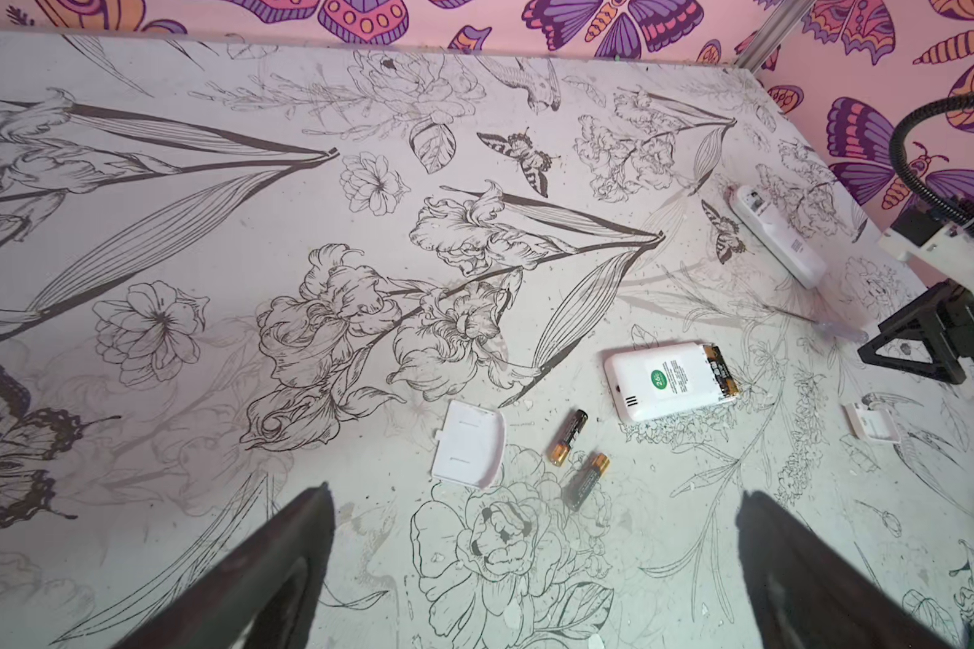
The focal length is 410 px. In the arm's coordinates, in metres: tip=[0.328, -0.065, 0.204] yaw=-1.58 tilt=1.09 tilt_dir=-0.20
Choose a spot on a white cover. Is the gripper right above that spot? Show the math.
White cover: at (469, 443)
Spot straight below the gripper: (418, 558)
Gap right in the image ≈ 0.024 m
Gap up in the image ≈ 0.062 m
Image right, in the arm's axes = (cos(yaw), sin(yaw)) = (cos(-1.58), sin(-1.58)) = (-0.009, -1.000)
Image up, in the arm's axes = (-sin(yaw), cos(yaw)) = (1.000, -0.009)
Move = gap right * image right + gap up * image up = 0.024 * (-0.009, -1.000) + 0.062 * (1.000, -0.009) = (0.062, -0.025) m
Target = tip + move = (0.328, -0.065) + (0.062, -0.025) = (0.390, -0.090) m
Length of the move = sqrt(0.062^2 + (-0.025)^2) = 0.067 m
Lined up (within 0.02 m)? 0.067 >= 0.02, so no
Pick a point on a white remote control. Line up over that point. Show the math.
White remote control: at (662, 381)
Spot straight below the gripper: (418, 558)
Gap right in the image ≈ 0.182 m
Gap up in the image ≈ 0.117 m
Image right, in the arm's axes = (cos(yaw), sin(yaw)) = (cos(-1.58), sin(-1.58)) = (-0.009, -1.000)
Image up, in the arm's axes = (-sin(yaw), cos(yaw)) = (1.000, -0.009)
Move = gap right * image right + gap up * image up = 0.182 * (-0.009, -1.000) + 0.117 * (1.000, -0.009) = (0.115, -0.183) m
Target = tip + move = (0.328, -0.065) + (0.115, -0.183) = (0.443, -0.248) m
Length of the move = sqrt(0.115^2 + (-0.183)^2) = 0.216 m
Lined up to begin with (within 0.02 m)? 0.216 >= 0.02, so no
